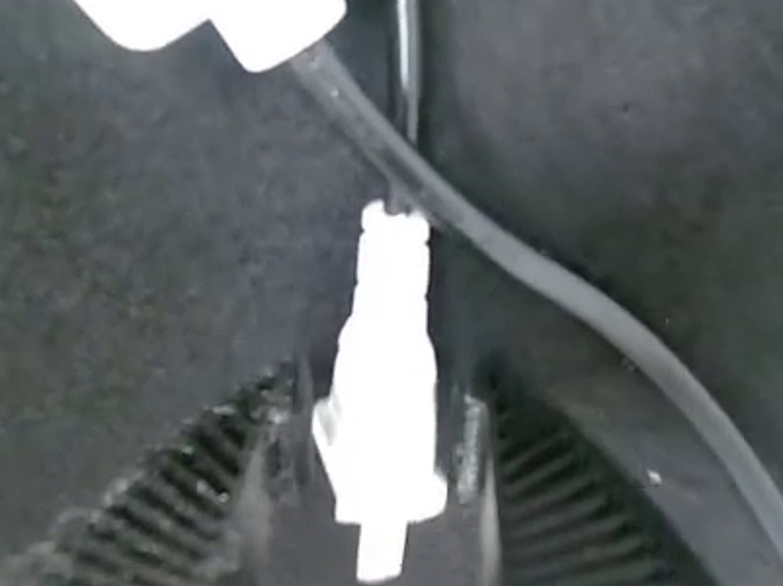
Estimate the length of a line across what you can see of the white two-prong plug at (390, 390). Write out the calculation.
Actual size ≈ 1.5 cm
Edges: (328, 395), (435, 387)
Size in the image = √((435 - 328)² + (395 - 387)²) = 107 px
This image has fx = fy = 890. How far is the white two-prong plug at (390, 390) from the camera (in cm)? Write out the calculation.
Depth = focal length · actual size / size in the image = 890 · 1.5 / 107 = 12.5 cm
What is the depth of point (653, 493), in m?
0.14
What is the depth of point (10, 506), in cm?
14.6
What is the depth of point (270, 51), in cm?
9.1
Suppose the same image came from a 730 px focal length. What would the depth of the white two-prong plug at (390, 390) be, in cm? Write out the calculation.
Depth = focal length · actual size / size in the image = 730 · 1.5 / 107 = 10.2 cm
